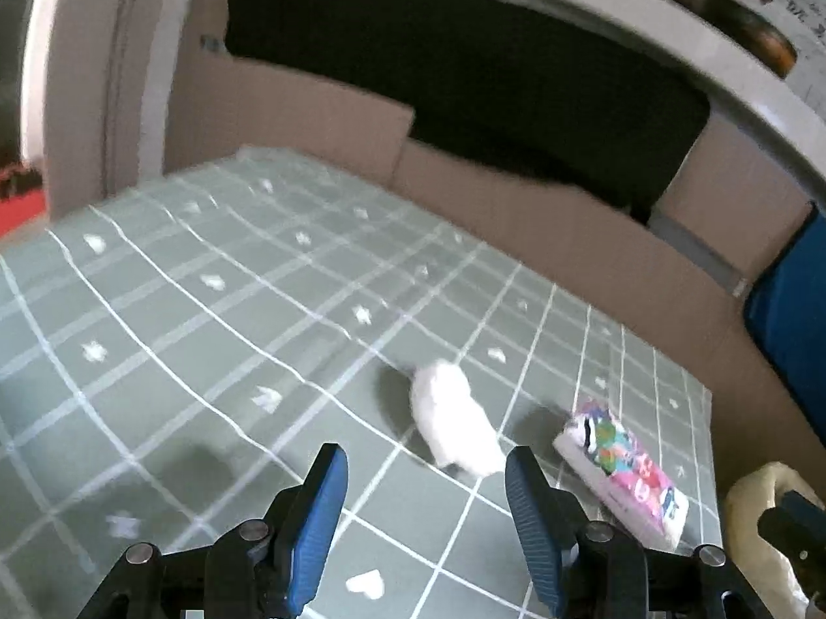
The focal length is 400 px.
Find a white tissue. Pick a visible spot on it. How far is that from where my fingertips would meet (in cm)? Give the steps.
Where the fingertips would meet: pixel (423, 452), depth ≈ 13.1 cm
White tissue: pixel (457, 430), depth ≈ 20.0 cm
Forward = object depth − fingertip depth = 20.0 − 13.1 = 6.9 cm
Right of the fingertips ≈ 1.7 cm
Down from the fingertips ≈ 0.7 cm
Total distance = √(forward² + right² + down²) = √(6.9² + 1.7² + 0.7²) = 7.1 cm
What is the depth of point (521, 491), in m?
0.095
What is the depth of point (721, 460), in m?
0.456
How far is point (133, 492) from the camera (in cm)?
12.6
